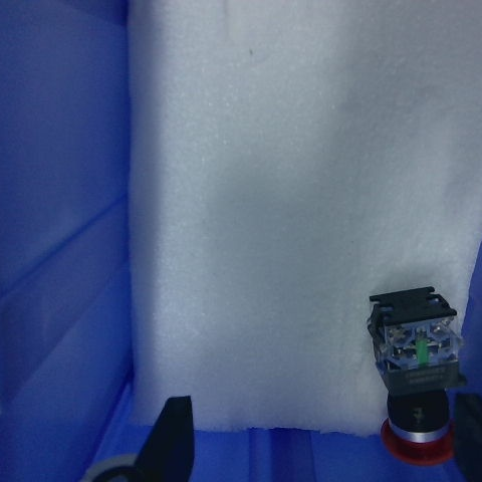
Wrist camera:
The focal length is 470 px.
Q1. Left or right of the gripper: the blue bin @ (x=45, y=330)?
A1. Looks like left.

